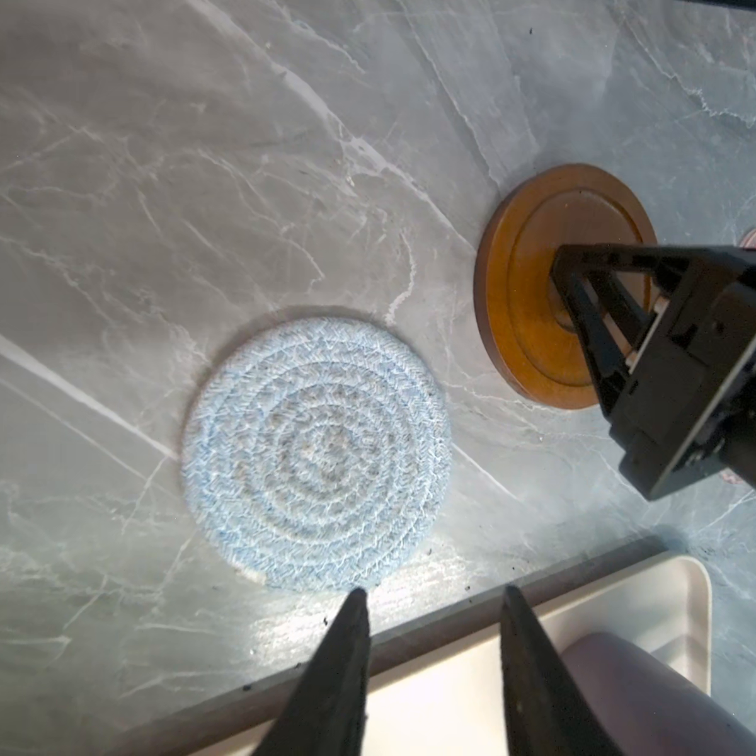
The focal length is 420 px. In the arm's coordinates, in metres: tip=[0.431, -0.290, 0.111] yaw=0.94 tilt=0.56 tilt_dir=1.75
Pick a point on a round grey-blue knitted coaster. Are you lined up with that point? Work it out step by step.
Round grey-blue knitted coaster: pixel (316, 452)
Going straight down, the gripper lands at: (345, 489)
Gap right in the picture ≈ -0.011 m
Gap up in the picture ≈ 0.015 m
Picture right, in the arm's axes = (cos(yaw), sin(yaw)) = (cos(0.94), sin(0.94)) = (0.590, 0.808)
Picture up, in the arm's axes = (-sin(yaw), cos(yaw)) = (-0.808, 0.590)
Move = gap right · picture right + gap up · picture up = -0.011 · (0.590, 0.808) + 0.015 · (-0.808, 0.590) = (-0.019, 0.000) m
Goal = tip + move = (0.431, -0.290) + (-0.019, 0.000) = (0.412, -0.290) m
Length of the move = √((-0.019)² + 0.000²) = 0.019 m
Lined up (within 0.02 m)? 0.019 < 0.02, so yes
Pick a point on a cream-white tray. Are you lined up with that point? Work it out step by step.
Cream-white tray: pixel (631, 590)
Going straight down, the gripper lands at: (345, 489)
Gap right in the picture ≈ 0.168 m
Gap up in the picture ≈ -0.081 m
Picture right, in the arm's axes = (cos(yaw), sin(yaw)) = (cos(0.94), sin(0.94)) = (0.590, 0.808)
Picture up, in the arm's axes = (-sin(yaw), cos(yaw)) = (-0.808, 0.590)
Move = gap right · picture right + gap up · picture up = 0.168 · (0.590, 0.808) + (-0.081) · (-0.808, 0.590) = (0.165, 0.088) m
Goal = tip + move = (0.431, -0.290) + (0.165, 0.088) = (0.596, -0.202) m
Length of the move = √(0.165² + 0.088²) = 0.187 m
Lined up (within 0.02 m)? 0.187 ≥ 0.02, so no
